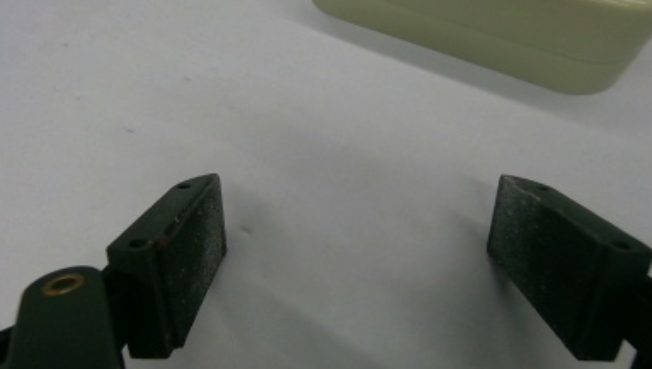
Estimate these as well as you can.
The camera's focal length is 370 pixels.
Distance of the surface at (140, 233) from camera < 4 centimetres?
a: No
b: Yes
a
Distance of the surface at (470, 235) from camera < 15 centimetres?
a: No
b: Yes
b
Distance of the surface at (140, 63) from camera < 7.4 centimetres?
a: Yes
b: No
b
